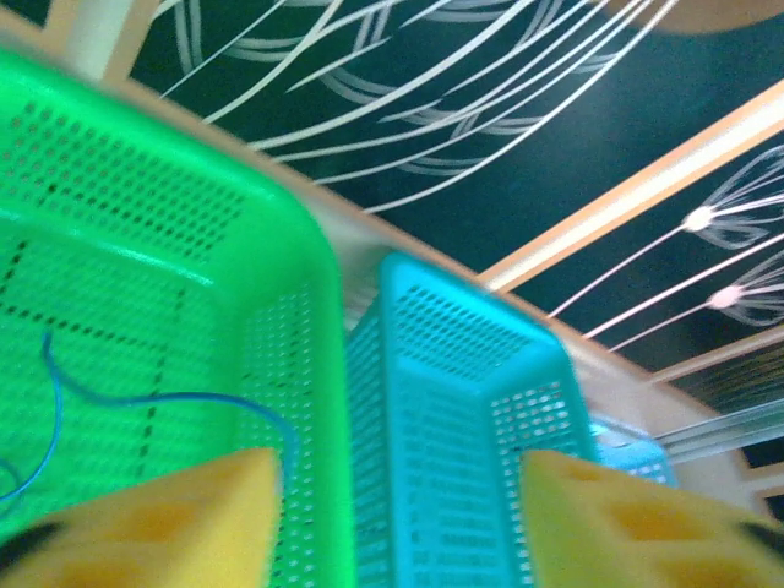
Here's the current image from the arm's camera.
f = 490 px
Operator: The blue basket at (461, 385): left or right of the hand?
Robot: Right.
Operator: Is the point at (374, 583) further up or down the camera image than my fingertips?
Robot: Down.
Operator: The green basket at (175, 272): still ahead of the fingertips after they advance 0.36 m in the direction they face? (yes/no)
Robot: No.
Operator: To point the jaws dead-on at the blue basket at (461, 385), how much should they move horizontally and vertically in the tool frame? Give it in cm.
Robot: 7.4 cm to the right, then 24.6 cm down.
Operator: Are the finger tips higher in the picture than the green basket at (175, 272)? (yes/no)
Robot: No.
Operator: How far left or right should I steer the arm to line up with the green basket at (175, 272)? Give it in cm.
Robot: 16.0 cm to the left.
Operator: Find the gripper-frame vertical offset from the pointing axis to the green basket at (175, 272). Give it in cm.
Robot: 6.9 cm down.
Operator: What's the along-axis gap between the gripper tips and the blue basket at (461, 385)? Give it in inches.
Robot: 14.1 in.
